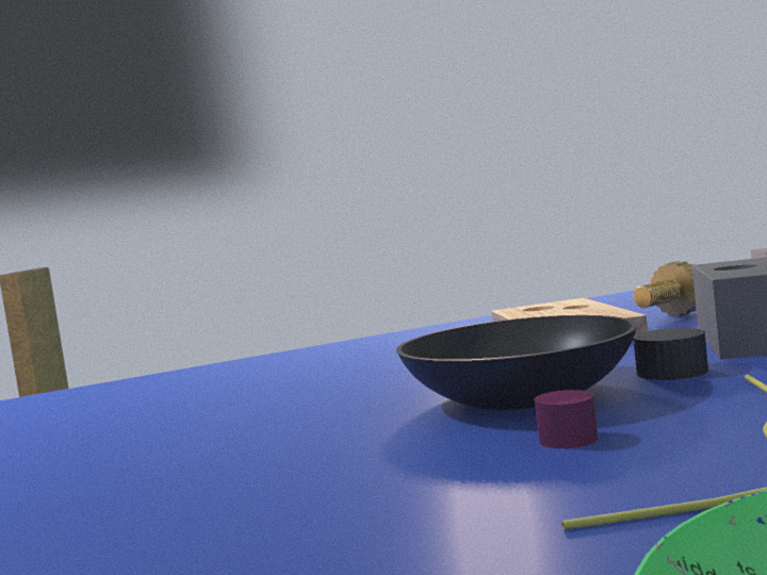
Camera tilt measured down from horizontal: 5 deg
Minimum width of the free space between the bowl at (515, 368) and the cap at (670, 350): 1.0 cm
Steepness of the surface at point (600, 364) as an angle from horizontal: 55 deg
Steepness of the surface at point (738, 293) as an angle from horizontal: 90 deg
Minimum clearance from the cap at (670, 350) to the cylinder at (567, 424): 11.2 cm
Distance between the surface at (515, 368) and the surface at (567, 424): 5.5 cm
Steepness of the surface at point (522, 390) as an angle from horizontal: 45 deg
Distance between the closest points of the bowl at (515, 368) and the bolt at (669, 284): 17.2 cm
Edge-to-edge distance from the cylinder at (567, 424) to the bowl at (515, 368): 2.3 cm
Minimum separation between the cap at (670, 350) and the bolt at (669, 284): 16.8 cm
